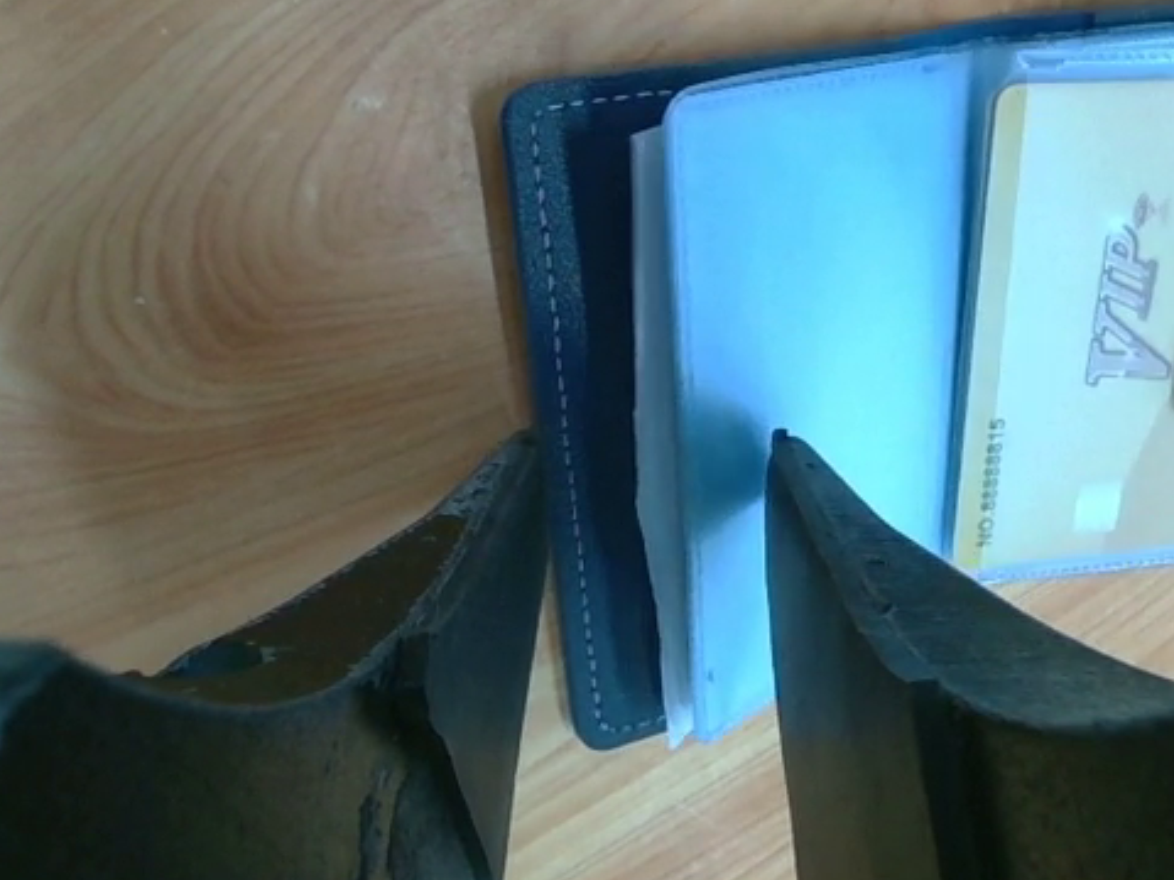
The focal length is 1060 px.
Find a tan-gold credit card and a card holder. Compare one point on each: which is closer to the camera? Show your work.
Tan-gold credit card: at (1145, 170), depth ~ 16.6 cm
Card holder: at (569, 116), depth ~ 13.8 cm
Depths: 13.8 < 16.6
Closer to the camera: card holder
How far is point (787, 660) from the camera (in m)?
0.115
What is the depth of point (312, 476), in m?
0.139
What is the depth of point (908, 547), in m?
0.103
